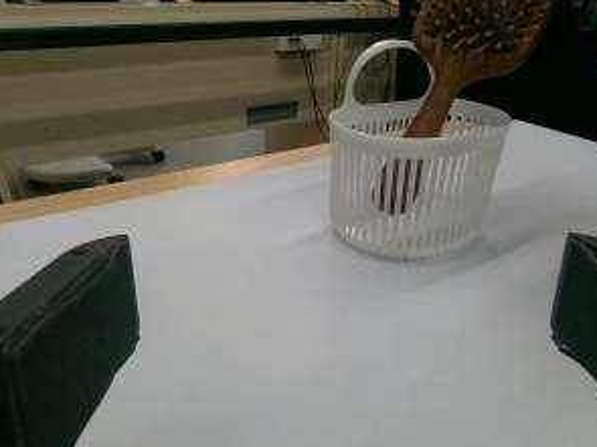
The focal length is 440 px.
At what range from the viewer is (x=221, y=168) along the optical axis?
52.4 cm

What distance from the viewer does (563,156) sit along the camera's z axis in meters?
0.528

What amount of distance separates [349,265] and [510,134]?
418 mm

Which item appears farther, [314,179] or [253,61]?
[253,61]

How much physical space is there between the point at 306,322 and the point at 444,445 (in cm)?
9.9

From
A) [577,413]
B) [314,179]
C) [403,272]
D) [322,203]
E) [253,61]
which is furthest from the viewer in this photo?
[253,61]

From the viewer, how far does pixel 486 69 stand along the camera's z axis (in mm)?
302

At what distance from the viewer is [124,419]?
0.199m

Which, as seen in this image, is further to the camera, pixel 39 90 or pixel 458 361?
pixel 39 90

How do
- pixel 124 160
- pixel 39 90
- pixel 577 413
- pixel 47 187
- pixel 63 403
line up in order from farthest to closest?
pixel 124 160
pixel 47 187
pixel 39 90
pixel 577 413
pixel 63 403

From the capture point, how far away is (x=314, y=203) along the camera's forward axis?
1.336ft

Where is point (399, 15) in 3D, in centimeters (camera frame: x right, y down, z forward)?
(33.1, -68.4, 143.4)

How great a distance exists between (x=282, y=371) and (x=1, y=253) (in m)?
0.239

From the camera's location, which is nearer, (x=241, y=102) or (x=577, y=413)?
(x=577, y=413)

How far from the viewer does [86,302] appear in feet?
0.236

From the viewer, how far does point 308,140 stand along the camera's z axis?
1.808 m

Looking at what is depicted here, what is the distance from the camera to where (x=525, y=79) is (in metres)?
1.069

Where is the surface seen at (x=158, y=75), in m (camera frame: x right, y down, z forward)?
(-0.431, -0.457, 1.345)

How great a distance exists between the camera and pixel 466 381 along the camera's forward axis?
8.76 inches

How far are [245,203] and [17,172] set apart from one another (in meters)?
1.154

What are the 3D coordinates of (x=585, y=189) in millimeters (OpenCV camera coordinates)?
(291, -35, 443)

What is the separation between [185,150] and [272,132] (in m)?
0.462

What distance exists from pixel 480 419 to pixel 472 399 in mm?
11
